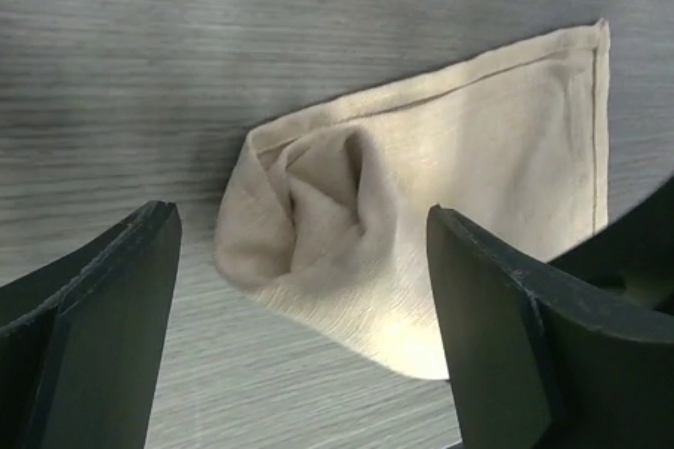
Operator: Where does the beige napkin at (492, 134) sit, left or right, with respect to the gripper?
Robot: right
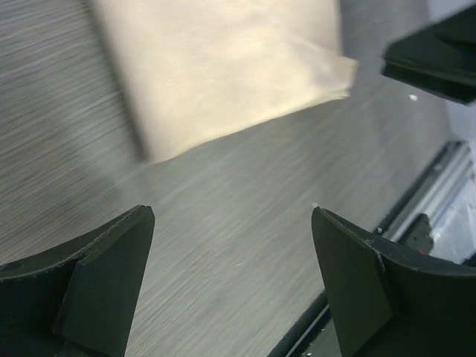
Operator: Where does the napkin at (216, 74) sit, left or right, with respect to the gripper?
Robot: left
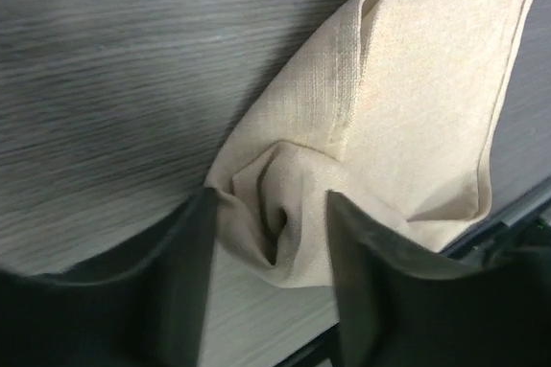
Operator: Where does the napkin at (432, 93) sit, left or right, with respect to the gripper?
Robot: right
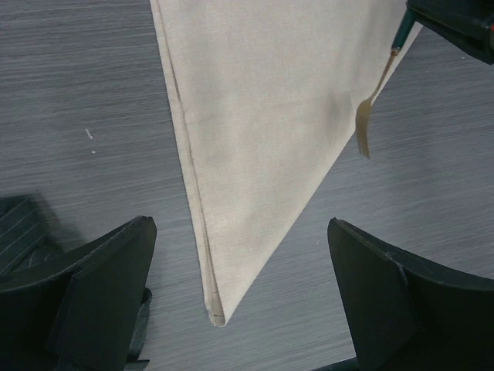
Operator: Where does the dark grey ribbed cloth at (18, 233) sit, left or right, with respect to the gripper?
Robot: left
